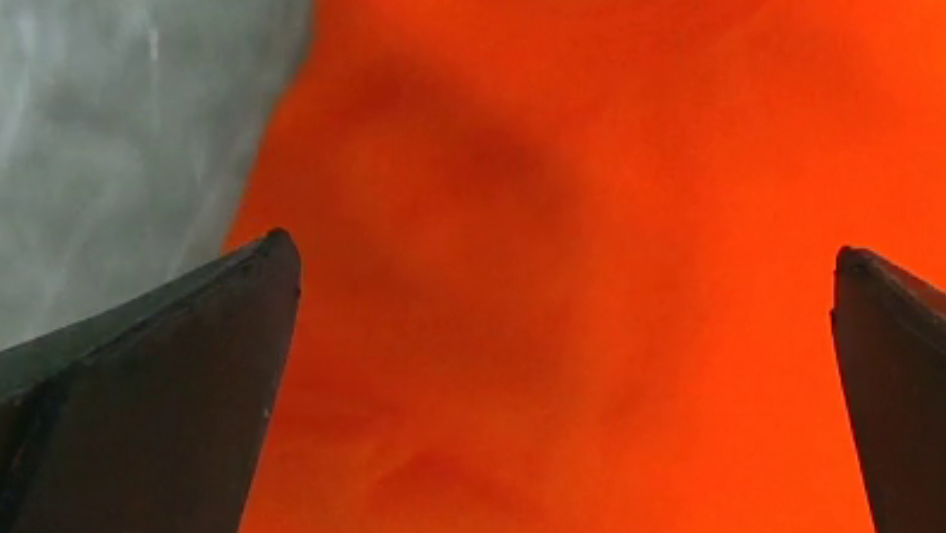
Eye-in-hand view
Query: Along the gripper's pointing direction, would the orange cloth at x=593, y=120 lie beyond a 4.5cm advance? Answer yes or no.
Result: Yes
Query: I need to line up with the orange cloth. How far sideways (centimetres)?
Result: right by 0.3
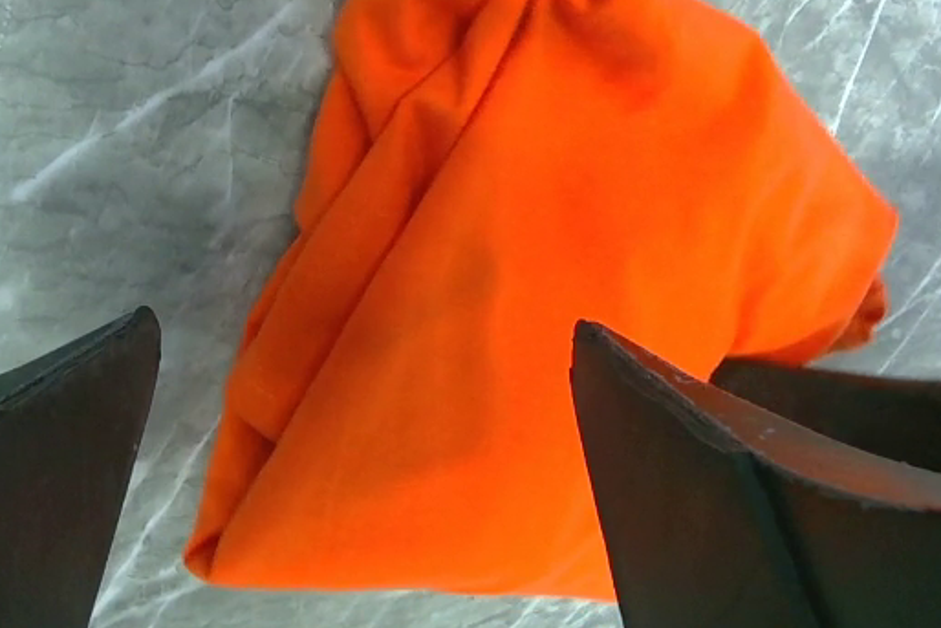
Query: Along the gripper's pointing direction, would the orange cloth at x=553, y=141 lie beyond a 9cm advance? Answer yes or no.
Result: No
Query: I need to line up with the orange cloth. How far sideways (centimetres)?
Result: right by 5.0
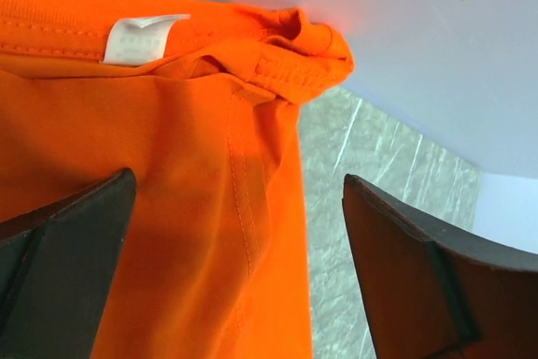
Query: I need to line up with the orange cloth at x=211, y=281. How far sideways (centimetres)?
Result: left by 1.2
